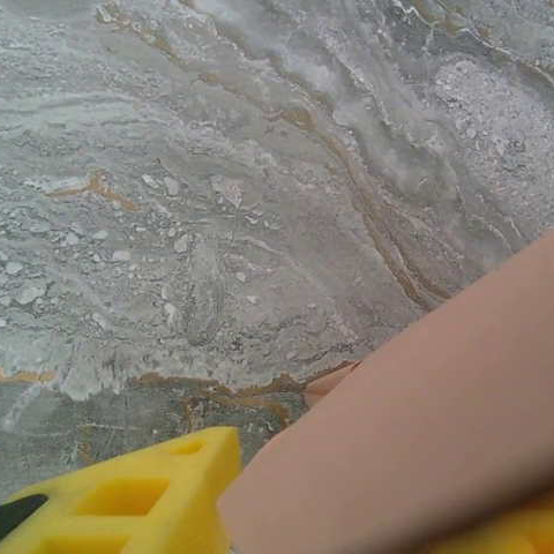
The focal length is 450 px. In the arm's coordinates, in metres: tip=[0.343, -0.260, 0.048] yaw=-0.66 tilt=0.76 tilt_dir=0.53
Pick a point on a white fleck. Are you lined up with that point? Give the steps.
White fleck: at (13, 268)
Where the gripper would land if lowered straight down: (289, 434)
Offset right in the picture ≈ -0.072 m
Offset up in the picture ≈ 0.040 m
Picture right, in the arm's axes = (cos(yaw), sin(yaw)) = (cos(-0.66), sin(-0.66)) = (0.790, -0.613)
Picture up, in the arm's axes = (-sin(yaw), cos(yaw)) = (0.613, 0.790)
Move = offset right * picture right + offset up * picture up = -0.072 * (0.790, -0.613) + 0.040 * (0.613, 0.790) = (-0.032, 0.076) m
Goal = tip + move = (0.343, -0.260) + (-0.032, 0.076) = (0.311, -0.184) m
Distance to move = sqrt((-0.032)^2 + 0.076^2) = 0.082 m
Lined up (within 0.02 m)? 0.082 >= 0.02, so no
